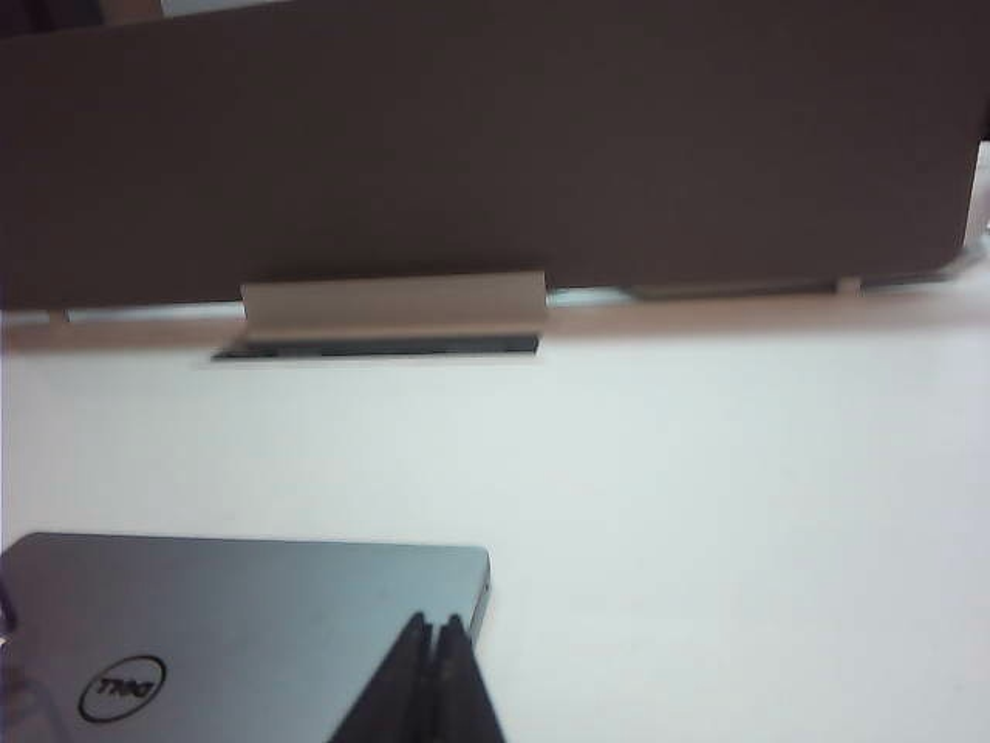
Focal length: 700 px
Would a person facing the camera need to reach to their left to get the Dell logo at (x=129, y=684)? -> No
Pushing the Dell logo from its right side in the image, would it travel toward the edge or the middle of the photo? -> The edge
